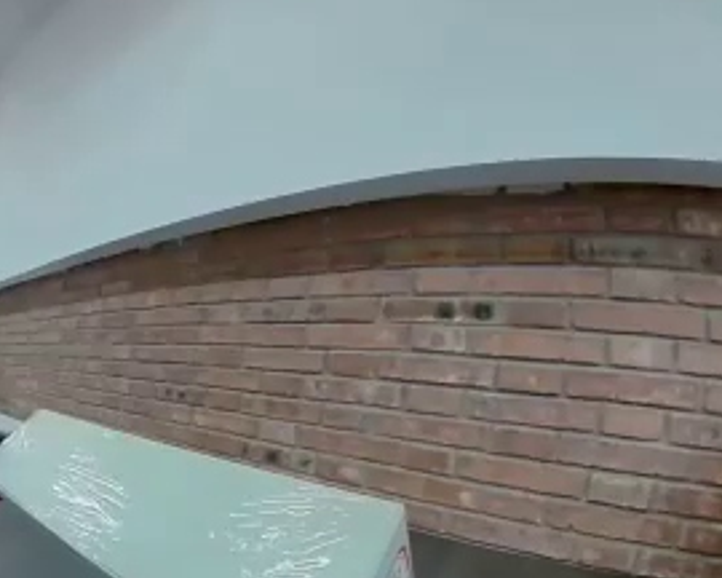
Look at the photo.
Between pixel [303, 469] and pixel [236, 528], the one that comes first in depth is pixel [236, 528].
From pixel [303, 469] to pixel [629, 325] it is 28.6 inches.
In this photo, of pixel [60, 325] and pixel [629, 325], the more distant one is pixel [60, 325].
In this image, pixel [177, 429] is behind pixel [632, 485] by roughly 16.8 inches.
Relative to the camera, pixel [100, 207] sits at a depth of 46.2 inches.
